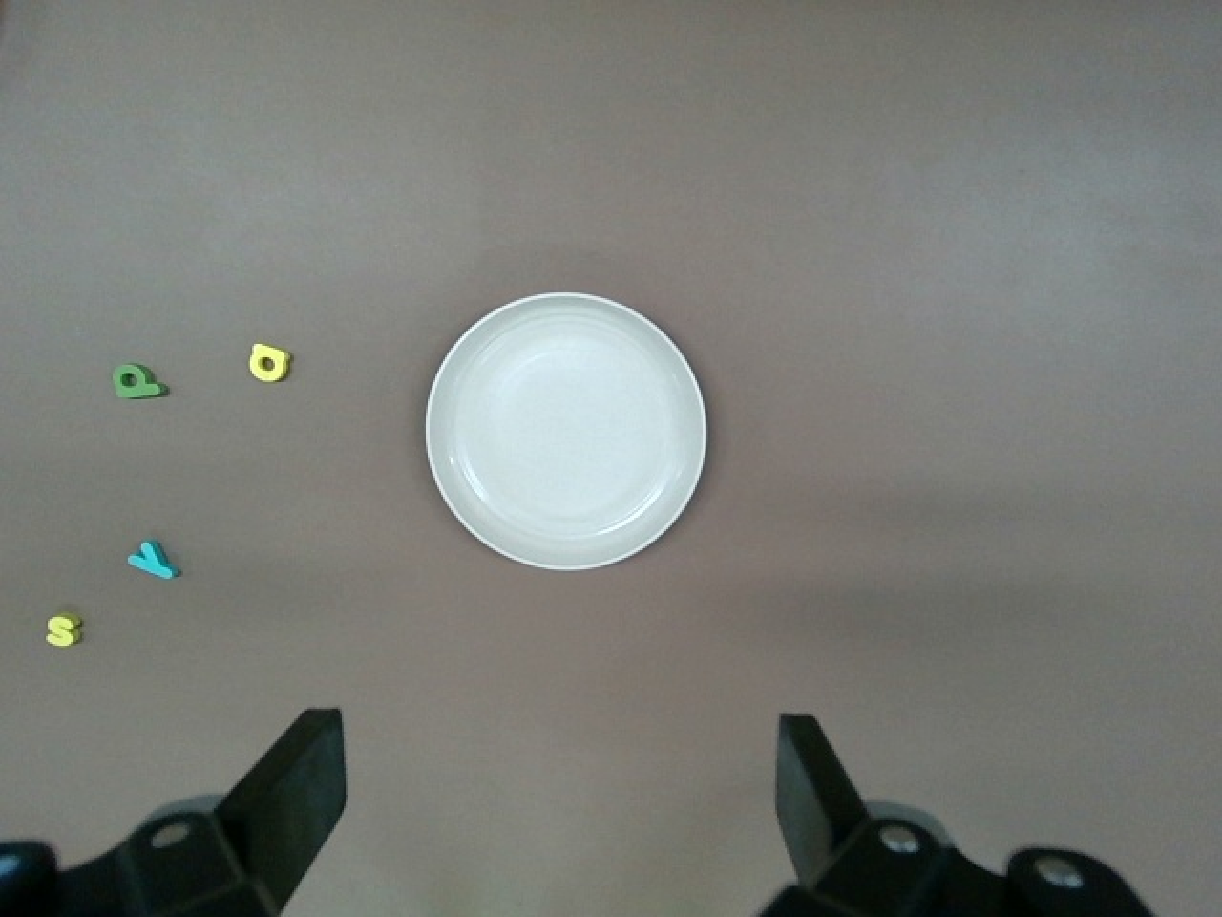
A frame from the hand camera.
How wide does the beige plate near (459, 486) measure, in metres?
0.20 m

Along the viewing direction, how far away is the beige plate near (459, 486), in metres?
0.54 m

